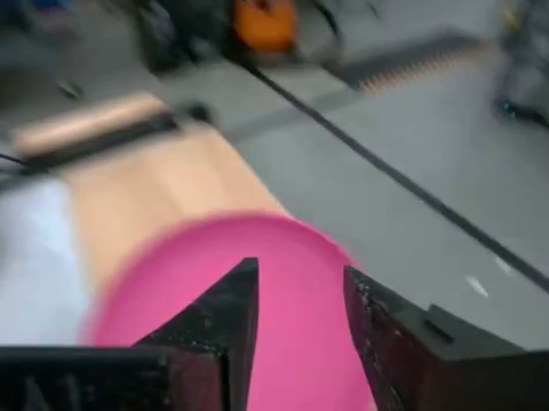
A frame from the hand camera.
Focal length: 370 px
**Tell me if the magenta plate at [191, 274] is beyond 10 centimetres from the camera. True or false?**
True

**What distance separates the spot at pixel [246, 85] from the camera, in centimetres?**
264.4 centimetres

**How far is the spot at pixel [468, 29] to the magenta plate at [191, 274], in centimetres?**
383.9 centimetres

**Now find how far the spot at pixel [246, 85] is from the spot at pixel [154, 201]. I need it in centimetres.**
241.6 centimetres

